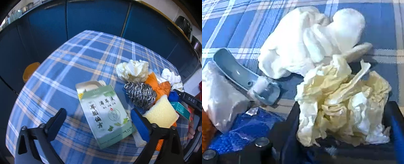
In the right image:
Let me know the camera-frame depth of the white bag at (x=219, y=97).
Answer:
about 13.3 centimeters
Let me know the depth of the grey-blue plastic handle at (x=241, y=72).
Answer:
about 17.1 centimeters
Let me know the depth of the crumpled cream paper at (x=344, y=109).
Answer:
about 9.5 centimeters
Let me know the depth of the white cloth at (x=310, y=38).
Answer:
about 11.9 centimeters
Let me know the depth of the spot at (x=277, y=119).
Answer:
about 12.8 centimeters
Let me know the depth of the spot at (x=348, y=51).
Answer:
about 11.0 centimeters
